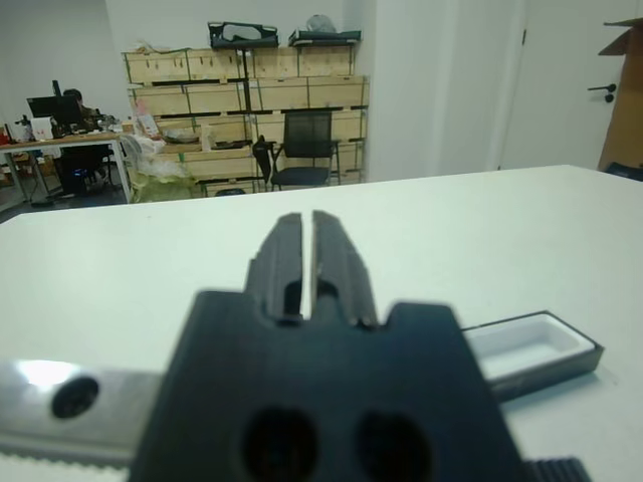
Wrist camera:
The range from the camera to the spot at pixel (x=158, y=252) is forty-three centimetres.
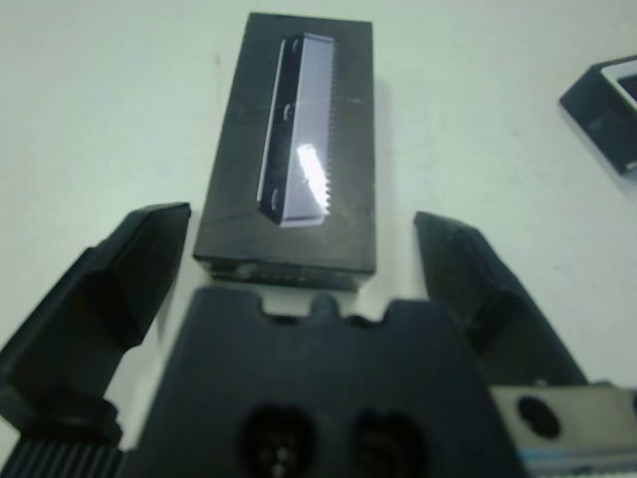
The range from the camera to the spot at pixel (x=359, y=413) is four centimetres.
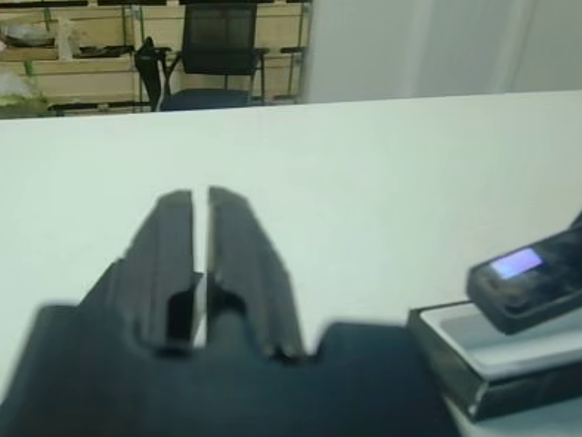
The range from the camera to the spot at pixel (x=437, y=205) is thirty-nine centimetres.
